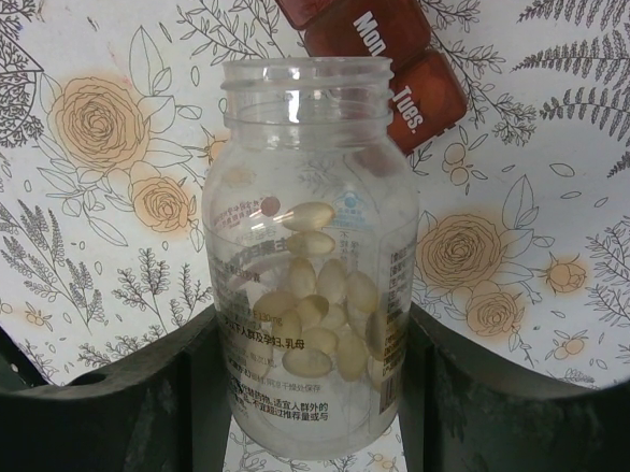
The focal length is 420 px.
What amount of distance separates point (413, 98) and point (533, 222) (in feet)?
0.297

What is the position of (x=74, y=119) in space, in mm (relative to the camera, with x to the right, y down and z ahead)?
(-102, -49, 180)

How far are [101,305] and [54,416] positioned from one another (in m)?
0.189

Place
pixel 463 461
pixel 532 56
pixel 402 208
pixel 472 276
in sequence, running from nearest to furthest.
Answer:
1. pixel 463 461
2. pixel 402 208
3. pixel 532 56
4. pixel 472 276

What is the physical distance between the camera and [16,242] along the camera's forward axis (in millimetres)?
202

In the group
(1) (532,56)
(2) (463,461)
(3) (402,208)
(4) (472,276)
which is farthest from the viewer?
(4) (472,276)

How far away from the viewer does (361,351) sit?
0.095 m

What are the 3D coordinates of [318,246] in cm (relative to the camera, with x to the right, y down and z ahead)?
(0.1, 0.2, 8.3)

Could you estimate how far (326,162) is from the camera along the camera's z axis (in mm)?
82

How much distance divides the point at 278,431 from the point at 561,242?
16.8cm

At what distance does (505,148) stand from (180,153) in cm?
14.2

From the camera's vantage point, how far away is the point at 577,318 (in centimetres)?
21.7

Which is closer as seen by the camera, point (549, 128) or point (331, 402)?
point (331, 402)

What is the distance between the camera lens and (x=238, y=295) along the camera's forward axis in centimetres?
9.1

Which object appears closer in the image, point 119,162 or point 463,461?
point 463,461

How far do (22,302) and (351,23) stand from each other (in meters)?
0.207

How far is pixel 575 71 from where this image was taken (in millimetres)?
172

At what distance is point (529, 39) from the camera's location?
16.7 cm

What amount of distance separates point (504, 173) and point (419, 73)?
6.7 cm

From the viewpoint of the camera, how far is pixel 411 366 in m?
0.108

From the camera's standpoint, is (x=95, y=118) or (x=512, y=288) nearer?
(x=95, y=118)

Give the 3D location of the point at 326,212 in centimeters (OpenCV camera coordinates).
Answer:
(0.2, -0.4, 8.1)

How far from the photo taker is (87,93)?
6.93 inches
